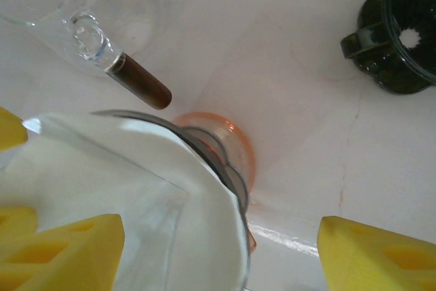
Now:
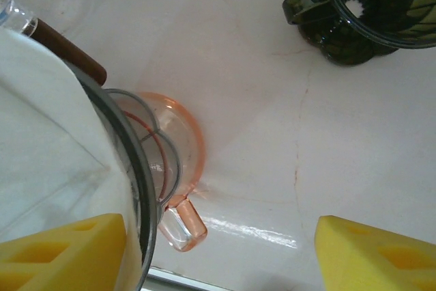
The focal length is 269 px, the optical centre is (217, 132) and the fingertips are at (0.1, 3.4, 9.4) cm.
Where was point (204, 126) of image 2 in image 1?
[255, 145]
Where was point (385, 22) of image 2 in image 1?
out of view
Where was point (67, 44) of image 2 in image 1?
[144, 73]
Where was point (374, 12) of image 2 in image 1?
[431, 43]
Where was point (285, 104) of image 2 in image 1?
[334, 127]
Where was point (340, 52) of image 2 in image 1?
[392, 80]
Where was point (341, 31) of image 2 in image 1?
[394, 62]
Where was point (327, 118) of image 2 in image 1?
[375, 143]
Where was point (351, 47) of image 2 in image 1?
[403, 76]
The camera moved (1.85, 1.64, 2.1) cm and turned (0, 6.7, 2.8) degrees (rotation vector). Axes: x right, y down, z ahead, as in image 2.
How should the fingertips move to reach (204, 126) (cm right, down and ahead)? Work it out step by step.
In image 1: (255, 145)
Lens distortion: small
Corrected for the turn = (255, 145) rotated by (0, -6.7, -2.8) degrees = (224, 144)
Parallax in x = 224 - 204 = 20 px
Pixels from centre = 224 - 217 = 7 px
Depth = (focal length · move right - pixels from centre · move ahead) / parallax = (269 · 1.85 - 7 · 2.1) / 20 = (497.65 - 14.7) / 20 = 482.95 / 20 = 24.1 cm
Right of the camera = (x - centre x) · depth / focal length = (204 - 217) · 24.1 / 269 = -1.2 cm
Down from the camera = (y - centre y) · depth / focal length = (126 - 132) · 24.1 / 269 = -0.5 cm
Offset = (right, down, depth) - fingertips = (-1.2, -0.5, 24.1) - (0.1, 3.4, 9.4) = (-1.3, -3.9, 14.7) cm
Between the fingers? no
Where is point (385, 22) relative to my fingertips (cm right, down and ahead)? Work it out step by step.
In image 1: out of view, so can't triangulate
Depth ≈ 20.8 cm
Right of the camera ≈ 13.2 cm
Down from the camera ≈ -8.6 cm
Offset = (right, down, depth) - fingertips = (13.2, -8.6, 20.8) - (0.1, 3.4, 9.4) = (13.1, -12.0, 11.4) cm
Between the fingers? no
